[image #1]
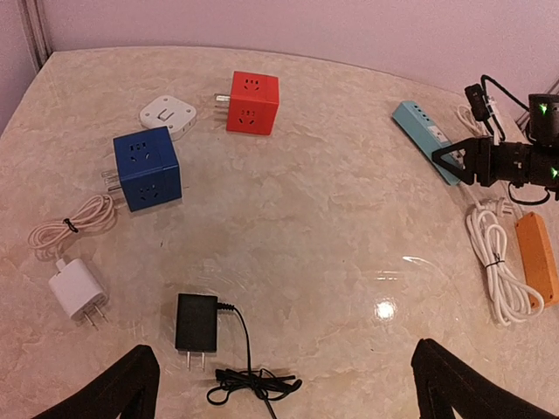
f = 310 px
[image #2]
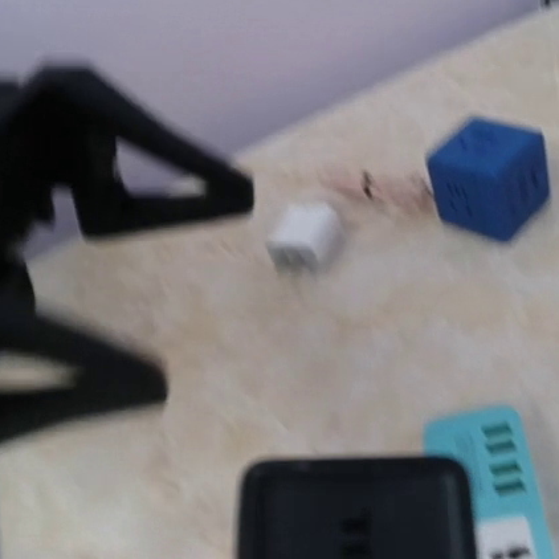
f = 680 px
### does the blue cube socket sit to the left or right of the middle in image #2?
right

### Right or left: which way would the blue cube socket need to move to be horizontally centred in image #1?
right

